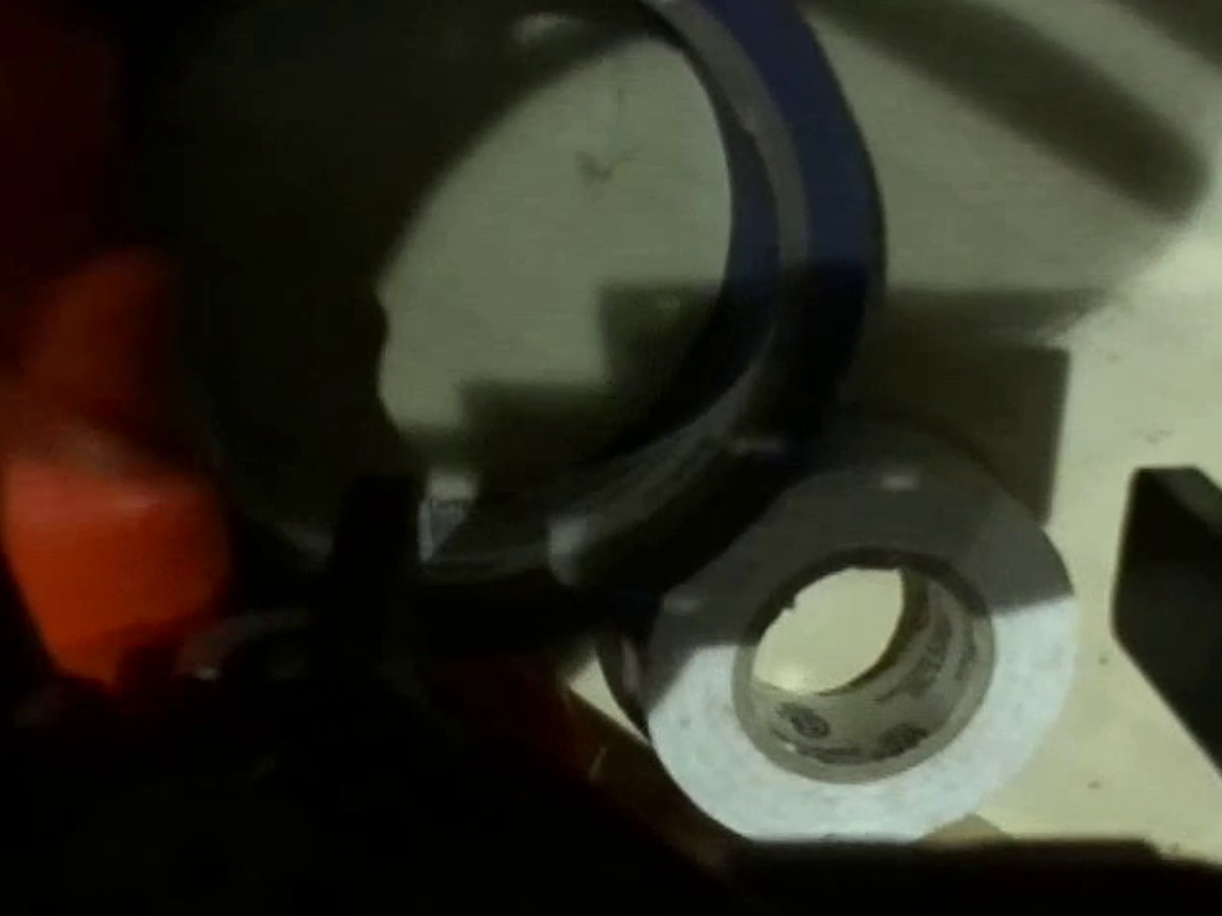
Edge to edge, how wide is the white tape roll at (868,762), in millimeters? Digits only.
58
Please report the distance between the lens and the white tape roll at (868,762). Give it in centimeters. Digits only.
19.4
